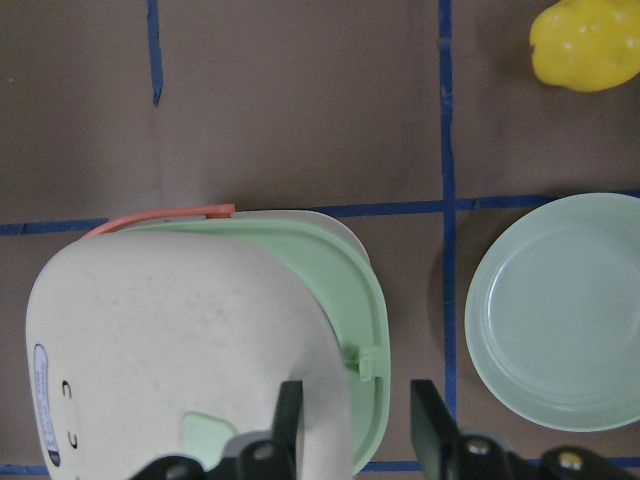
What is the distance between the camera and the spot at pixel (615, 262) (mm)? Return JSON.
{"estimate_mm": 387}

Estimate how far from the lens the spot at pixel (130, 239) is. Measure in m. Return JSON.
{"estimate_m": 0.204}

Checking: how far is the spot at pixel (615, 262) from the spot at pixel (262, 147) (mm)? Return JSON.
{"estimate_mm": 314}

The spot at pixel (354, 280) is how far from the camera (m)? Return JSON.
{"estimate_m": 0.240}

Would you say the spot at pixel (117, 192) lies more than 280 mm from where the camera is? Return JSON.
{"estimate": true}

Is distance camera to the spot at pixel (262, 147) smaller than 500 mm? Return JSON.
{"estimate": true}

